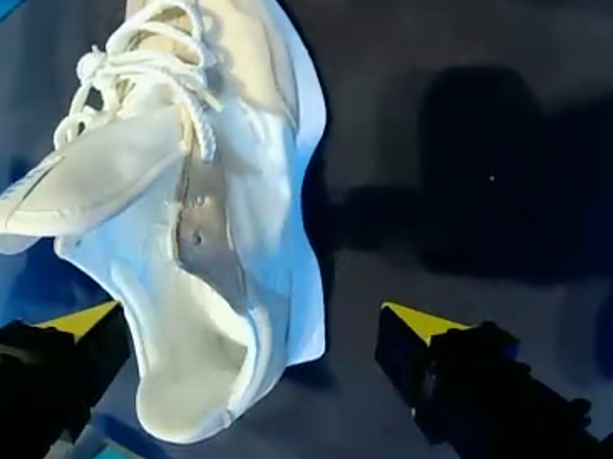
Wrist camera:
Looking through the camera, the point at [109, 180] is about 9.0 centimetres away.
Seen from the camera, the point at [520, 237] lies at a depth of 18.2 centimetres.
The distance from the point at [156, 9] to the point at [86, 9] is 19.9 centimetres.
The estimated depth of the point at [30, 64] from the camera is 27.6 centimetres.
Taking depth into account, the point at [416, 15] and the point at [30, 64] are 39.7 centimetres apart.
From the point at [377, 62] to the point at [520, 237] it is 13.2 centimetres.
The estimated depth of the point at [156, 9] from the camera is 12.7 centimetres.
